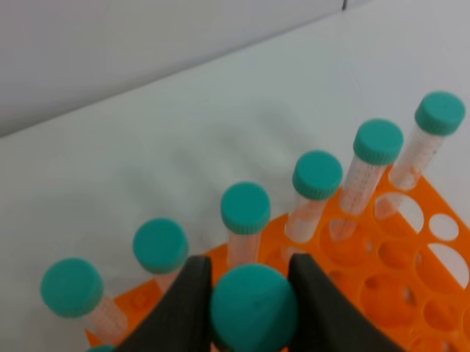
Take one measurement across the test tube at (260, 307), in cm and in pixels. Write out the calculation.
Physical span ~ 1.9 cm
Opposite edges: (210, 307), (297, 307)
Apparent span = 297 - 210 = 87 px
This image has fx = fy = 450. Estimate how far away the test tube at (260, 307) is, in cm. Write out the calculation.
Depth = focal length * physical span / apparent span = 450 * 1.9 / 87 = 9.8 cm
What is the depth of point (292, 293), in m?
0.099
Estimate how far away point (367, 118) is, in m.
0.340
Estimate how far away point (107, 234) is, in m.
0.294
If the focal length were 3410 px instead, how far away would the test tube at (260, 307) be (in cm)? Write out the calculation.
Depth = focal length * physical span / apparent span = 3410 * 1.9 / 87 = 74.5 cm
